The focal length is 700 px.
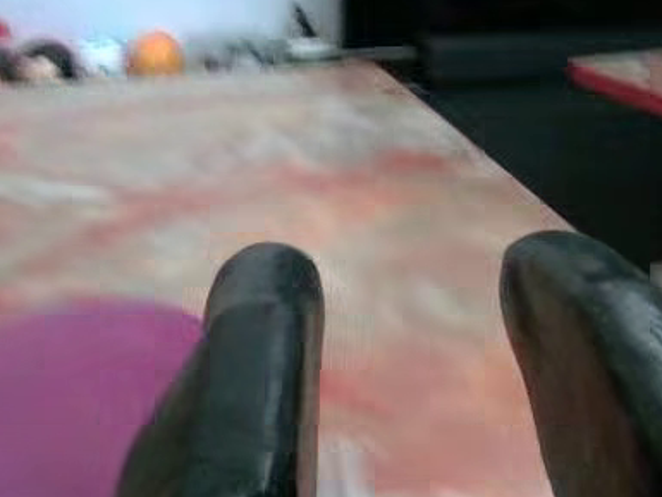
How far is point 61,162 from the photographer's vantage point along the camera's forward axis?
52.6 centimetres

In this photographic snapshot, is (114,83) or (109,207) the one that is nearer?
(109,207)

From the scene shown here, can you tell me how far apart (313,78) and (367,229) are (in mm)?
475

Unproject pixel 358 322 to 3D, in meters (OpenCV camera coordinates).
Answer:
(0.012, 0.033, 0.308)

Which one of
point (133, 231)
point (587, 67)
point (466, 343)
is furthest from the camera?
point (587, 67)

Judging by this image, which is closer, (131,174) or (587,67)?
(131,174)

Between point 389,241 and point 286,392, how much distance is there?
0.320 metres

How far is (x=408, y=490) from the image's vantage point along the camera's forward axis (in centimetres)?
21.5

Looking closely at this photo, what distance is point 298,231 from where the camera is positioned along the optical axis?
0.401 m

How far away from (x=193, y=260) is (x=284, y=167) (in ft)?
0.500

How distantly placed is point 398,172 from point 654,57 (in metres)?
0.515

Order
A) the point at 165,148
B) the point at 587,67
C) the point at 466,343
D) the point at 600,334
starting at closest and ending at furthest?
1. the point at 600,334
2. the point at 466,343
3. the point at 165,148
4. the point at 587,67

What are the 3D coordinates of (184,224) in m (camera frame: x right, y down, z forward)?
(-0.087, -0.014, 0.412)

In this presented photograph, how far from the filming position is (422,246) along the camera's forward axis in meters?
0.378

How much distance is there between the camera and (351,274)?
1.150 feet

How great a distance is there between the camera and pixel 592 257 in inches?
3.40

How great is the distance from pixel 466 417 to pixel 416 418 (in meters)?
0.018

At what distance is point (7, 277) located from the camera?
14.02 inches

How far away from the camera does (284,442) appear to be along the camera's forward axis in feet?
0.205

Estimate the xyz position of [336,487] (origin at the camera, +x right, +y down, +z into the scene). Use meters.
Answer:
(0.002, 0.076, 0.216)

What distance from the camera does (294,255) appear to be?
10.2 centimetres

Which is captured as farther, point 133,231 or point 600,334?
point 133,231

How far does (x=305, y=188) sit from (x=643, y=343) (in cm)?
40.3
